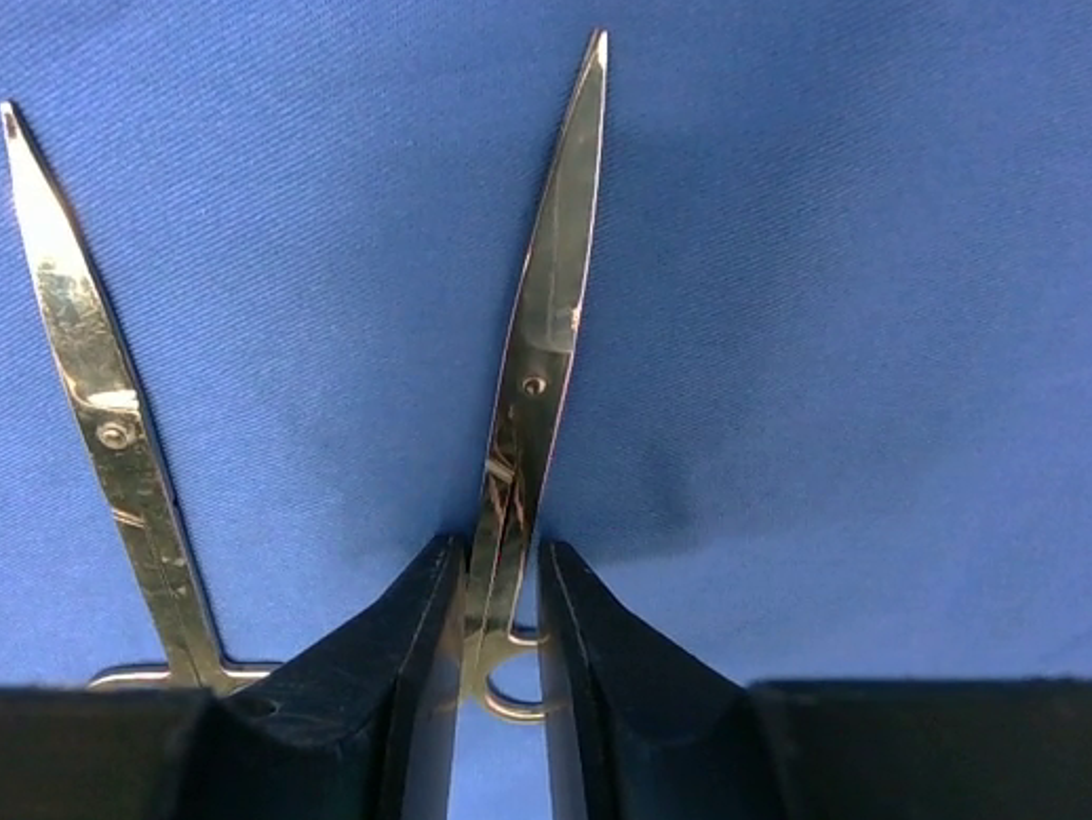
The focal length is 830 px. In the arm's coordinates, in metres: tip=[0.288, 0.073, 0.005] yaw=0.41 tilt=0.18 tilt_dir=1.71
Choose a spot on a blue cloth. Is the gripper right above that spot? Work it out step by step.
Blue cloth: at (869, 443)
Going straight down, the gripper lands at: (485, 544)
Error right in the picture ≈ 0.063 m
Error up in the picture ≈ 0.023 m
Picture right, in the arm's axes = (cos(yaw), sin(yaw)) = (cos(0.41), sin(0.41)) = (0.917, 0.399)
Picture up, in the arm's axes = (-sin(yaw), cos(yaw)) = (-0.399, 0.917)
Move = error right * picture right + error up * picture up = 0.063 * (0.917, 0.399) + 0.023 * (-0.399, 0.917) = (0.049, 0.046) m
Target = tip + move = (0.288, 0.073) + (0.049, 0.046) = (0.337, 0.119) m
Length of the move = sqrt(0.049^2 + 0.046^2) = 0.067 m
Lined up (within 0.02 m)? 0.067 >= 0.02, so no
